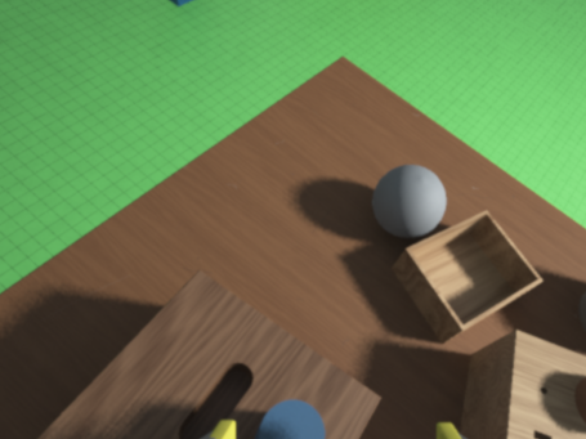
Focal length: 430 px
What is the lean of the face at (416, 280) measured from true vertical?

0 deg

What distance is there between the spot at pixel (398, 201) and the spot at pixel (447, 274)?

7.7 centimetres

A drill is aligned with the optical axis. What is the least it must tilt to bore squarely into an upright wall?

57 deg

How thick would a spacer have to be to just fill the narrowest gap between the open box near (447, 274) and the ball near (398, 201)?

0.6 centimetres

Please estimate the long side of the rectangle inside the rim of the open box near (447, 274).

7.9 centimetres

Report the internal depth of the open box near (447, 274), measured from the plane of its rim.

3.0 centimetres

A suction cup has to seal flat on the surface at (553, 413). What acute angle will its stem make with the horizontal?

90 deg

